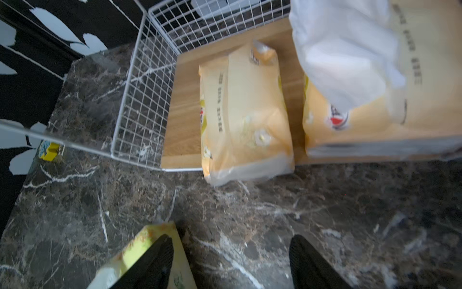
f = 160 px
Query: Which would be closer to the fingertips, the pale yellow pack at pixel (246, 140) or the white tissue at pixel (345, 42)?
A: the pale yellow pack
B: the white tissue
Result: A
